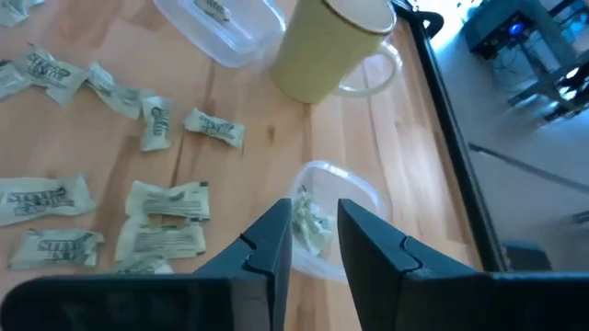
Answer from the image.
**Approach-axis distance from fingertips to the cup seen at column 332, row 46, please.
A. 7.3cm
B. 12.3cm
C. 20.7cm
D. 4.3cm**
C

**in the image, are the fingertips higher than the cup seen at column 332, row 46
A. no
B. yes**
A

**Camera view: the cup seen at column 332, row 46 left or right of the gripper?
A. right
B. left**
A

